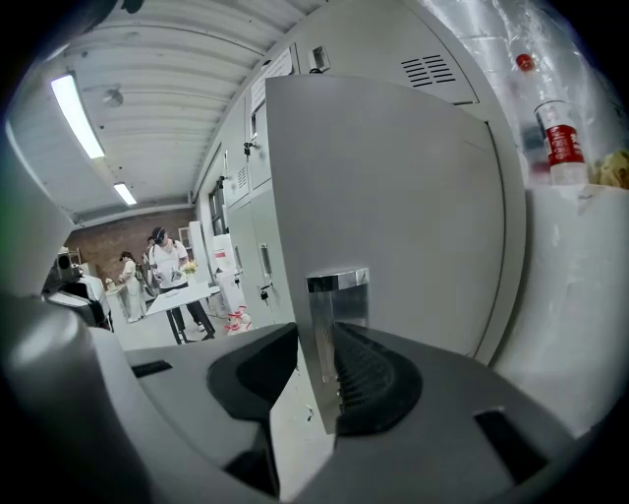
I need to know which of the metal handle near (323, 307) and the spot at (201, 307) is farther from the camera.
spot at (201, 307)
Judging from the image, how far is the metal handle near (323, 307) from the spot at (201, 307)? Give it in millimeters.
2334
Find the depth of the spot at (256, 185). Give it in millimeters.
431
